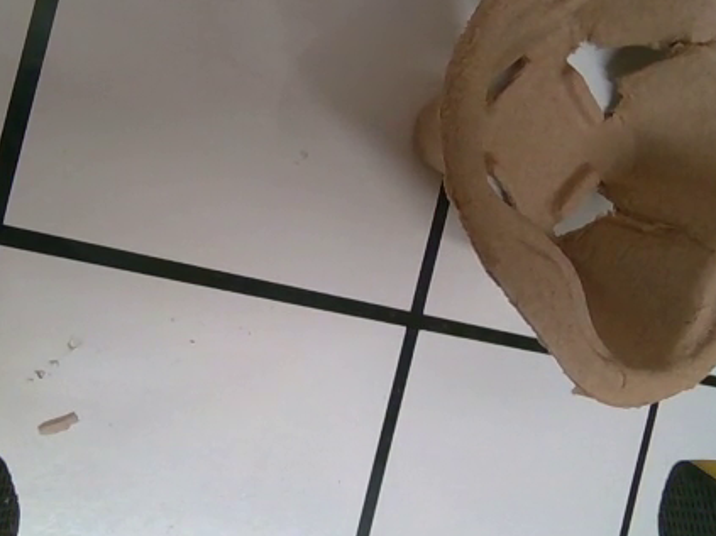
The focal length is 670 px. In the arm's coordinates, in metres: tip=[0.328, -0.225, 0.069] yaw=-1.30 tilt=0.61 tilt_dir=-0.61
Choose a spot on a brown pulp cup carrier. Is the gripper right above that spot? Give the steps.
Brown pulp cup carrier: at (652, 175)
Where the gripper would land: (204, 381)
Error right in the image ≈ 0.127 m
Error up in the image ≈ 0.046 m
Image right, in the arm's axes = (cos(yaw), sin(yaw)) = (cos(-1.30), sin(-1.30)) = (0.267, -0.964)
Image up, in the arm's axes = (-sin(yaw), cos(yaw)) = (0.964, 0.267)
Move = error right × image right + error up × image up = 0.127 × (0.267, -0.964) + 0.046 × (0.964, 0.267) = (0.078, -0.110) m
New position = tip + move = (0.328, -0.225) + (0.078, -0.110) = (0.406, -0.335) m
Distance to move = √(0.078² + (-0.110)²) = 0.135 m
Lined up (within 0.02 m)? 0.135 ≥ 0.02, so no
